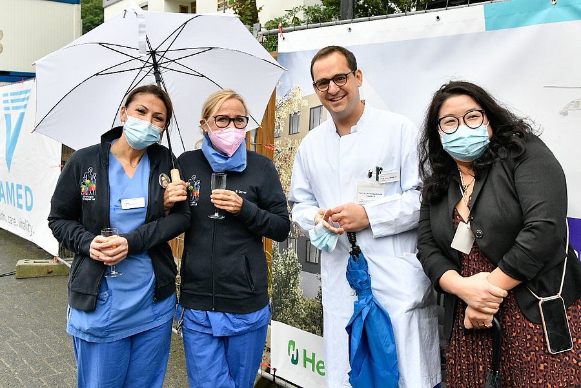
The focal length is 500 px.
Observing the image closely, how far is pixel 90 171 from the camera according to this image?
2568mm

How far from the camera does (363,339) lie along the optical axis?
2.55 metres

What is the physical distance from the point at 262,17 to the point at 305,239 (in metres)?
11.1

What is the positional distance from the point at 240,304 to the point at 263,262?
271 millimetres

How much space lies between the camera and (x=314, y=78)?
267 cm

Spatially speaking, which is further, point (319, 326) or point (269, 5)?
point (269, 5)

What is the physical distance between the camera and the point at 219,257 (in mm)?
2648

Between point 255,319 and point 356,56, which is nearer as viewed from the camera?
point 255,319

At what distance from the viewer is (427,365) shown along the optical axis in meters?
2.56

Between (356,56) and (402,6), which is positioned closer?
(356,56)

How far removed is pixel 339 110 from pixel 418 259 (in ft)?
2.81

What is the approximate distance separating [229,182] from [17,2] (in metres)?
11.4

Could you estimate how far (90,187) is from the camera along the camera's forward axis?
2549mm

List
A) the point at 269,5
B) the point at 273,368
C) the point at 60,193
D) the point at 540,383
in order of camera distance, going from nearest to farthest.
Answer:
the point at 540,383, the point at 60,193, the point at 273,368, the point at 269,5

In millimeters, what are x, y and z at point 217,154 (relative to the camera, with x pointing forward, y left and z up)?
(2662, 385, 207)

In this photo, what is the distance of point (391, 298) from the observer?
257 cm

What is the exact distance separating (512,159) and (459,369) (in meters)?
0.96

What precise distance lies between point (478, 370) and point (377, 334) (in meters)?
0.50

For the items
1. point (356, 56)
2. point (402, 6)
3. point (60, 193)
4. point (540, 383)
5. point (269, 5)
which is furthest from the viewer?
point (269, 5)

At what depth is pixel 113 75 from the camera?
305cm

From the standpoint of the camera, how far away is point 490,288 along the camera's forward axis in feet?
6.73

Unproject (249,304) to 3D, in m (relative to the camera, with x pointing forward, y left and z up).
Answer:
(2.66, 0.22, -0.59)

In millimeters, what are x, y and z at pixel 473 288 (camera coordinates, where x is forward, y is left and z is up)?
(2105, -768, -397)
